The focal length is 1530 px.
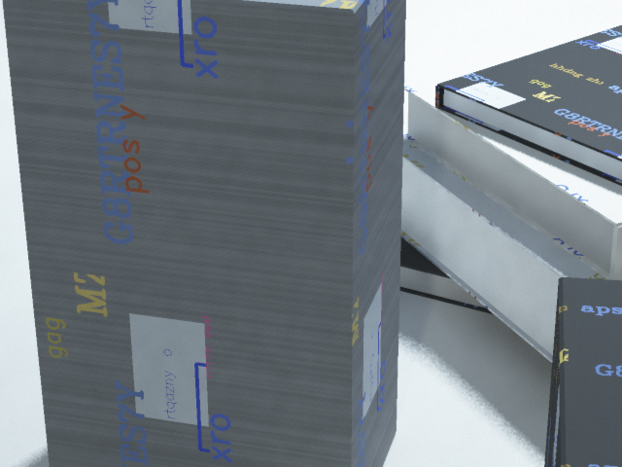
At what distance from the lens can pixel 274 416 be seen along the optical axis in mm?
429

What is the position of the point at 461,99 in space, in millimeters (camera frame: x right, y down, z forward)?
(55, -49, 558)

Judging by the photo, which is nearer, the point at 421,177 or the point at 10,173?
the point at 421,177

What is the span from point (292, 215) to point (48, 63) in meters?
0.075

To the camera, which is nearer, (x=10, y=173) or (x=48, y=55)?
(x=48, y=55)

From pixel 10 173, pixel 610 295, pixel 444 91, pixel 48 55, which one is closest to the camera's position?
pixel 610 295

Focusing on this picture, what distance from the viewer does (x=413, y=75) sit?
0.781 m

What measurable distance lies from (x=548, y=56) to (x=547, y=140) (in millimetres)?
69

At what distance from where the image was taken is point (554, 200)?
51.3 cm

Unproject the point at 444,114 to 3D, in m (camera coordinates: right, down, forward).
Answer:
(0.049, -0.044, 0.562)

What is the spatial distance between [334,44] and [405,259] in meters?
0.213

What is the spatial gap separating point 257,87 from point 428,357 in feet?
0.590

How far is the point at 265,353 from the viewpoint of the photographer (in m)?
0.420

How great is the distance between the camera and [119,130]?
0.401 m

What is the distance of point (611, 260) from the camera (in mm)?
487

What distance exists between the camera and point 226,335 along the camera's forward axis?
0.421 m

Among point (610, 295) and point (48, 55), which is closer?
point (610, 295)

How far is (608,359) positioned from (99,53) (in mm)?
167

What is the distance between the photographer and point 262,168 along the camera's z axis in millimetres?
395

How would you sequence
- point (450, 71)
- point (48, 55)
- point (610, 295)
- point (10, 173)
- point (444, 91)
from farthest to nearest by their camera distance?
point (450, 71) > point (10, 173) > point (444, 91) > point (48, 55) > point (610, 295)

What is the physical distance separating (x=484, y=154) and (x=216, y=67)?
18.3 centimetres

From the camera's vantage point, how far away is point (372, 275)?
0.428m

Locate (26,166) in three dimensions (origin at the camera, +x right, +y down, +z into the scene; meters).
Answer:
(-0.077, -0.018, 0.414)
